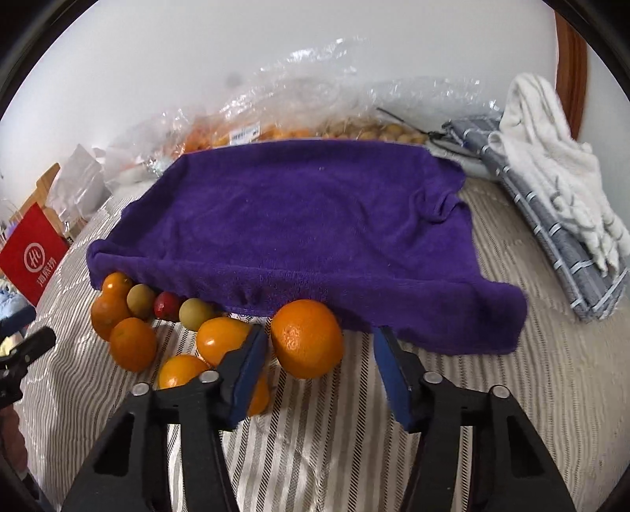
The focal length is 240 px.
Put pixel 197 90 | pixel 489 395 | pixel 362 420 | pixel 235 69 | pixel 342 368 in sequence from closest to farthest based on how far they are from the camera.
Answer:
pixel 489 395 < pixel 362 420 < pixel 342 368 < pixel 235 69 < pixel 197 90

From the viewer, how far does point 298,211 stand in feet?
0.734

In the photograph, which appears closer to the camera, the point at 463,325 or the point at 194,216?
the point at 463,325

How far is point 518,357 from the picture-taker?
11.9 centimetres

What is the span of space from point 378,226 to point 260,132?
0.249 m

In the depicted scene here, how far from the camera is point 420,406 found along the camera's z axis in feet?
0.215

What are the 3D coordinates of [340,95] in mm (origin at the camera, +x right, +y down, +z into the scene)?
(30, -255, 292)

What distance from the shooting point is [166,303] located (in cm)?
15.3

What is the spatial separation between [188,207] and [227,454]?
0.840 ft

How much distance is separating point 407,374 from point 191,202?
11.24 inches

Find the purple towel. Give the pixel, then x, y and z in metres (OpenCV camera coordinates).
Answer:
(315, 221), at (-0.004, -0.041, 0.212)

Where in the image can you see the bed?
(551, 394)

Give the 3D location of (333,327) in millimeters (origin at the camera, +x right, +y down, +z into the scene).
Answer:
(7, 30, 120)

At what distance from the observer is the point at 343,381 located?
13.0 centimetres

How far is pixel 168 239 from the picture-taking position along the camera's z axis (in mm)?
217

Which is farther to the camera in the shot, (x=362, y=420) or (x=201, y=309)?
(x=201, y=309)

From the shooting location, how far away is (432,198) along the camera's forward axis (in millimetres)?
184

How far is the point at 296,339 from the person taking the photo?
11.3 cm

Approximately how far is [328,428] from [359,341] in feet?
0.188
